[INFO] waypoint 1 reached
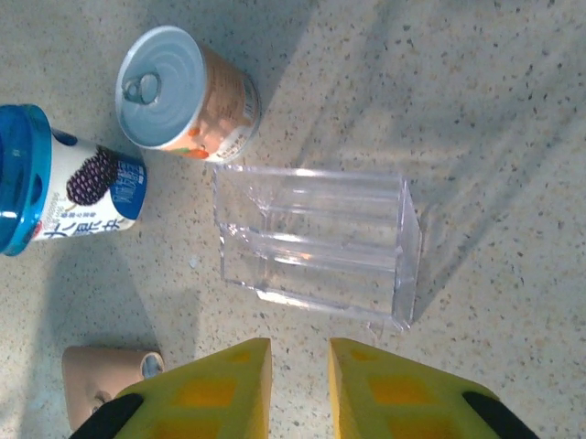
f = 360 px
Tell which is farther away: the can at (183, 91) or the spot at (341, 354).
The can at (183, 91).
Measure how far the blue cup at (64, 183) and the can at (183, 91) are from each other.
10.4cm.
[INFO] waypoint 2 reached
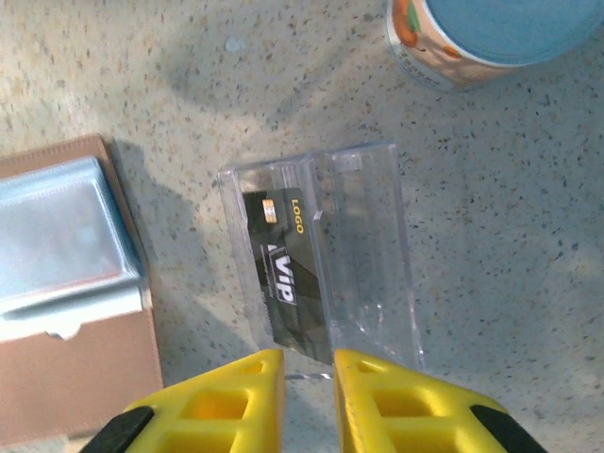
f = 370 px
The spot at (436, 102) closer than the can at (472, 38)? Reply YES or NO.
NO.
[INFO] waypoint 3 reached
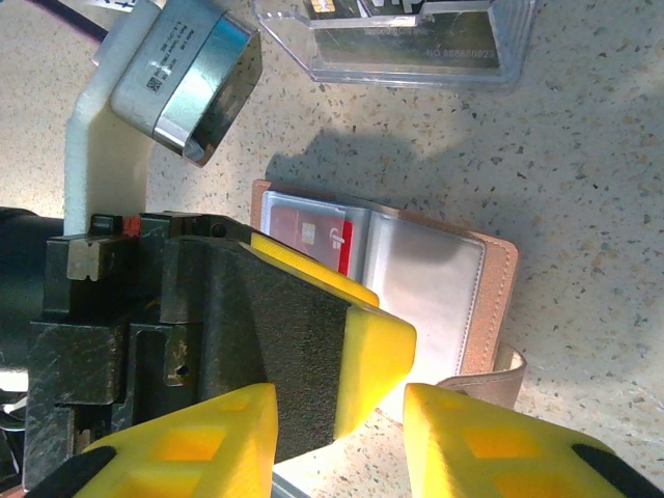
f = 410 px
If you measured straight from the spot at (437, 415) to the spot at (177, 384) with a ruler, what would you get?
6.2cm.
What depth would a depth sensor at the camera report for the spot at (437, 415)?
7.3cm.
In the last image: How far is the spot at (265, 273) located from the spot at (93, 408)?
5.5cm.
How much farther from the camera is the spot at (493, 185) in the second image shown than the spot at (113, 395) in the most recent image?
10.9cm.
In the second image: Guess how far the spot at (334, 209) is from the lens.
20.7cm.
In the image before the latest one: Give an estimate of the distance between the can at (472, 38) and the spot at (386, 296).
13.7cm.
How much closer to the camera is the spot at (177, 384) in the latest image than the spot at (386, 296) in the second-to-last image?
11.8cm.
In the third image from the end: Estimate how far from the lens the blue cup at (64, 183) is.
23.6cm.
